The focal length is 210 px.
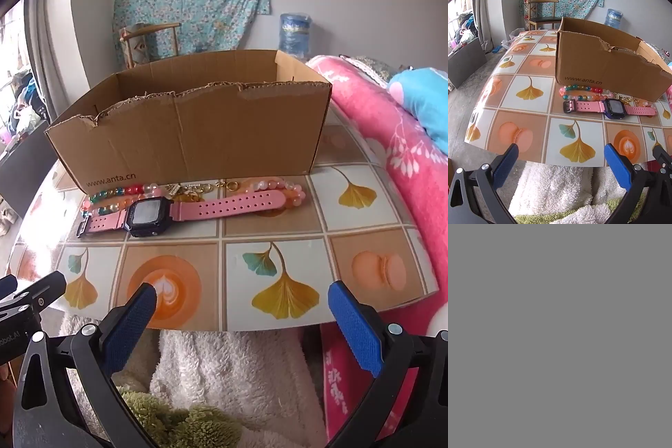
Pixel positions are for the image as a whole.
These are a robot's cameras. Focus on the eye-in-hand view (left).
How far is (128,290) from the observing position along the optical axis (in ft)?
0.492

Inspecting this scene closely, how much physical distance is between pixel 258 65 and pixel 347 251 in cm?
29.2

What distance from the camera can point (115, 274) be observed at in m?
0.159

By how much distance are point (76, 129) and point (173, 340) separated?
0.193 meters

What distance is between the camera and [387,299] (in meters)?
0.119

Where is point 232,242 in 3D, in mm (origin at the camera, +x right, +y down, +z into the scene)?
(7, 14, 165)

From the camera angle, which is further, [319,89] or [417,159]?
[417,159]

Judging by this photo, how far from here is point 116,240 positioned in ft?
0.582

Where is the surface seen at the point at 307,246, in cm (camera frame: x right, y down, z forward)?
(6.4, 1.7, 15.6)

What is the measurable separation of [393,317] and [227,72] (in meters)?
0.370

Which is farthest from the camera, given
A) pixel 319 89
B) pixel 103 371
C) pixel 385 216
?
pixel 385 216

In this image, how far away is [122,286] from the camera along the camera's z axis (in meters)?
0.152

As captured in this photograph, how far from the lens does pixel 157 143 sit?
16.7 cm

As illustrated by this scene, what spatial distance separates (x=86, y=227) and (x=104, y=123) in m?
0.099

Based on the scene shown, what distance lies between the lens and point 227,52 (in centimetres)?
24.7

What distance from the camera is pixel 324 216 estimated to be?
169 mm

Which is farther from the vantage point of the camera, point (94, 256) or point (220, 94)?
point (94, 256)
